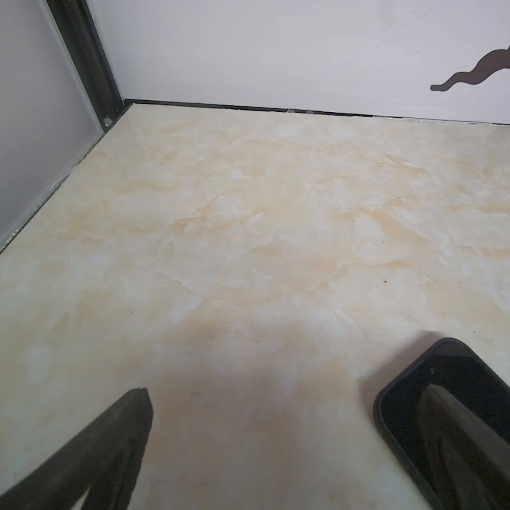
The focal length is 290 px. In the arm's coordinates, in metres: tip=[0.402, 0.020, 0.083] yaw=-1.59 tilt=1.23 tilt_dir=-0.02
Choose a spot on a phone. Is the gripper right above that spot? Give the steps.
Phone: at (449, 367)
Spot straight below the gripper: (278, 454)
Gap right in the image: about 0.099 m
Gap up in the image: about 0.036 m
Image right, in the arm's axes = (cos(yaw), sin(yaw)) = (cos(-1.59), sin(-1.59)) = (-0.019, -1.000)
Image up, in the arm's axes = (-sin(yaw), cos(yaw)) = (1.000, -0.019)
Move = gap right * image right + gap up * image up = 0.099 * (-0.019, -1.000) + 0.036 * (1.000, -0.019) = (0.034, -0.100) m
Target = tip + move = (0.402, 0.020) + (0.034, -0.100) = (0.436, -0.080) m
Distance to move = sqrt(0.034^2 + (-0.100)^2) = 0.106 m
Lined up (within 0.02 m)? 0.106 >= 0.02, so no
